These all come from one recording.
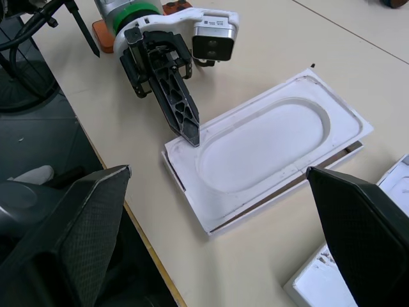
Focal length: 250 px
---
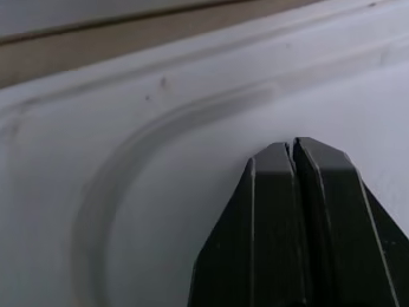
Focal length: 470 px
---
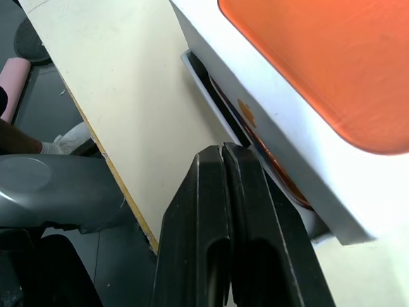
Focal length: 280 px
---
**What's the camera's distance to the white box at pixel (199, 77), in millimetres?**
149

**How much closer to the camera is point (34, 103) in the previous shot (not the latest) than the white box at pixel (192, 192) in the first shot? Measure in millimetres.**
141

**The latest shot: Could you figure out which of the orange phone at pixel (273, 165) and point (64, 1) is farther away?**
point (64, 1)

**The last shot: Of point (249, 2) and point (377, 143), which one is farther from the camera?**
point (249, 2)

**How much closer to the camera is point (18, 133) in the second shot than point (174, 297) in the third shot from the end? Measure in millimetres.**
114

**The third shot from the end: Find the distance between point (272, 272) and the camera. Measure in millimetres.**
211

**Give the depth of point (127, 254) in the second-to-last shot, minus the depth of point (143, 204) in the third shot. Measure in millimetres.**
-54

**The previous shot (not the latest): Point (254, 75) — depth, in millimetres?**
102

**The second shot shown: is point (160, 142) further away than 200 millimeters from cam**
no

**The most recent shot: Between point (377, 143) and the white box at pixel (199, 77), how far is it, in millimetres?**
97

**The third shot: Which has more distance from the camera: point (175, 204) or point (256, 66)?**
point (256, 66)

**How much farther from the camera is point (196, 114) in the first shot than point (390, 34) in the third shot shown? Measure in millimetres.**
158

